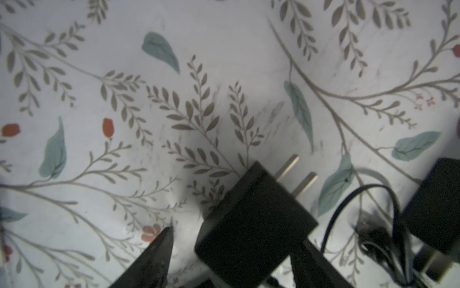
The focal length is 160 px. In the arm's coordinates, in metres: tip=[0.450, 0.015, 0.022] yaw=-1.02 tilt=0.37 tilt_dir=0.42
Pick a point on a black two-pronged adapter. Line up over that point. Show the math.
Black two-pronged adapter: at (253, 219)
Going straight down, the gripper lands at: (228, 237)
Offset right in the picture ≈ 0.010 m
Offset up in the picture ≈ 0.022 m
Picture right, in the arm's axes = (cos(yaw), sin(yaw)) = (cos(-1.02), sin(-1.02)) = (0.523, -0.852)
Picture up, in the arm's axes = (-sin(yaw), cos(yaw)) = (0.852, 0.523)
Move = offset right · picture right + offset up · picture up = 0.010 · (0.523, -0.852) + 0.022 · (0.852, 0.523) = (0.024, 0.003) m
New position = tip + move = (0.450, 0.015) + (0.024, 0.003) = (0.474, 0.018) m
Length of the move = √(0.024² + 0.003²) = 0.024 m
Lined up before moving (within 0.02 m)? 0.024 ≥ 0.02, so no
